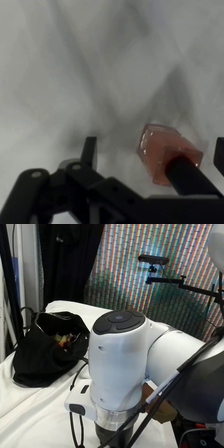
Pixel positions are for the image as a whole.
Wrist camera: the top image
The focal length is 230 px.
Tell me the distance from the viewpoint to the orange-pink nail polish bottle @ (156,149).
14.7 centimeters
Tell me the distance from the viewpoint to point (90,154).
13.1 centimeters
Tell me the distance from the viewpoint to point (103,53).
15.8 centimeters
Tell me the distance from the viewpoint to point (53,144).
17.1 centimeters
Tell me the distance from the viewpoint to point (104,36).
15.5 centimeters
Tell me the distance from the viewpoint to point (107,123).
17.2 centimeters
